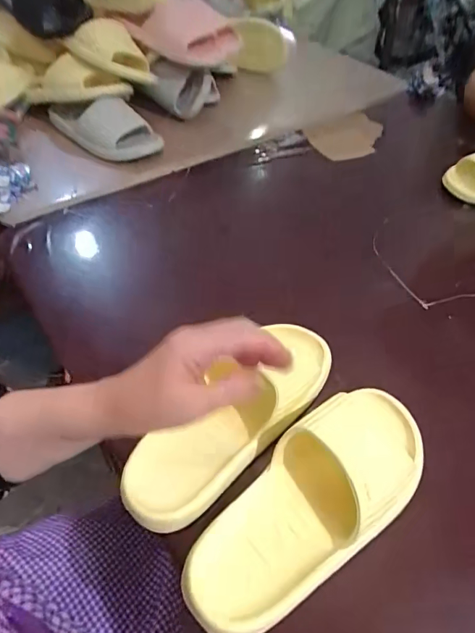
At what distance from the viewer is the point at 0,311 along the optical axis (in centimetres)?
91.9

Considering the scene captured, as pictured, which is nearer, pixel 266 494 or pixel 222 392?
pixel 222 392

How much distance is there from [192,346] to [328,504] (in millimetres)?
197

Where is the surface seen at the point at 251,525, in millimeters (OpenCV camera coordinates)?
(12, 171, 360)

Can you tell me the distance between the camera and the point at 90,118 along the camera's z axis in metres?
0.759

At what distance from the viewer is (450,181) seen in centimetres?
72.5

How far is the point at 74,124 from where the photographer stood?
30.45 inches

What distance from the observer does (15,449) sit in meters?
0.335

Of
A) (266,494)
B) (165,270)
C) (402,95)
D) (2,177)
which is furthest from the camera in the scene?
(402,95)

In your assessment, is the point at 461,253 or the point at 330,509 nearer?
the point at 330,509

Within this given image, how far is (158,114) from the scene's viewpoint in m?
0.856

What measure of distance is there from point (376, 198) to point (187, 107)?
46.4 centimetres

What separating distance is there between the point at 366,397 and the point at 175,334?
220mm

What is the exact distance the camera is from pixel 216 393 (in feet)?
0.983

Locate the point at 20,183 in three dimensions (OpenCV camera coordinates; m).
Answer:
(-0.340, -0.208, 0.689)

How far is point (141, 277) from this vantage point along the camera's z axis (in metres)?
0.830

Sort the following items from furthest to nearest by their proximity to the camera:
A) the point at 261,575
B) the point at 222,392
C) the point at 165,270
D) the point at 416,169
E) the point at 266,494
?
1. the point at 416,169
2. the point at 165,270
3. the point at 266,494
4. the point at 261,575
5. the point at 222,392

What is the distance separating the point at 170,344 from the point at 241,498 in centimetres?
15.9

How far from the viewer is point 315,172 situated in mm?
903

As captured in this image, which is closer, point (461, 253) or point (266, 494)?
point (266, 494)

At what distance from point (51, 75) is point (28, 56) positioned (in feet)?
0.321

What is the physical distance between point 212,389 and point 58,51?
2.598 ft

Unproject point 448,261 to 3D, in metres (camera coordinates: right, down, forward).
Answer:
(0.364, -0.095, 0.757)
